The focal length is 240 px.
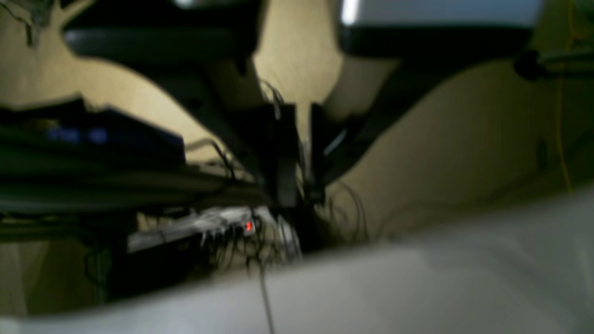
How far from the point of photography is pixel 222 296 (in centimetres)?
12.2

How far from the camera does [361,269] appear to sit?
10.8cm
